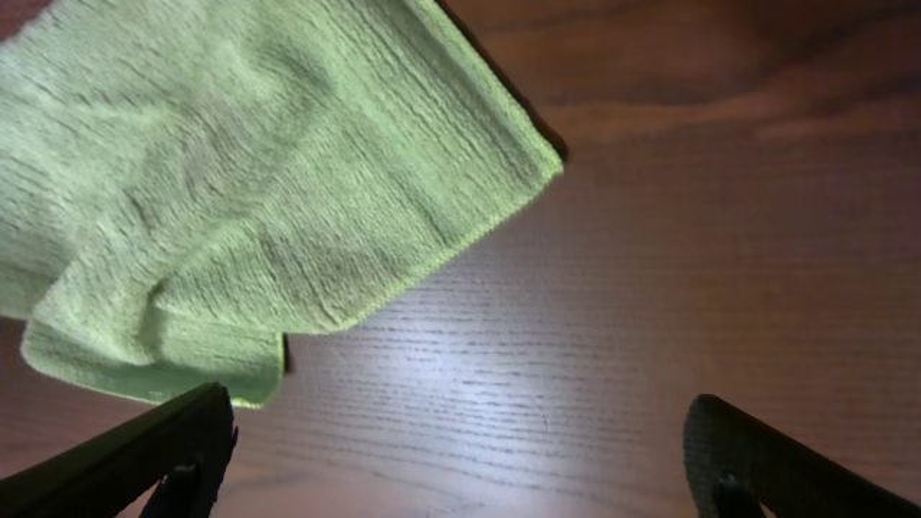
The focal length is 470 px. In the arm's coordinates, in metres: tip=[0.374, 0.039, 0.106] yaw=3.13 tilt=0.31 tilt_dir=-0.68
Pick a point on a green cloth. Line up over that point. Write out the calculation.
Green cloth: pixel (266, 150)
Going straight down, the gripper lands at: (521, 277)
Offset right in the picture ≈ -0.121 m
Offset up in the picture ≈ 0.053 m
Picture right, in the arm's axes = (cos(yaw), sin(yaw)) = (cos(3.13), sin(3.13)) = (-1.000, 0.012)
Picture up, in the arm's axes = (-sin(yaw), cos(yaw)) = (-0.012, -1.000)
Move = offset right * picture right + offset up * picture up = -0.121 * (-1.000, 0.012) + 0.053 * (-0.012, -1.000) = (0.120, -0.054) m
New position = tip + move = (0.374, 0.039) + (0.120, -0.054) = (0.494, -0.015) m
Distance to move = sqrt(0.120^2 + (-0.054)^2) = 0.132 m
Lined up already (within 0.02 m)? 0.132 >= 0.02, so no
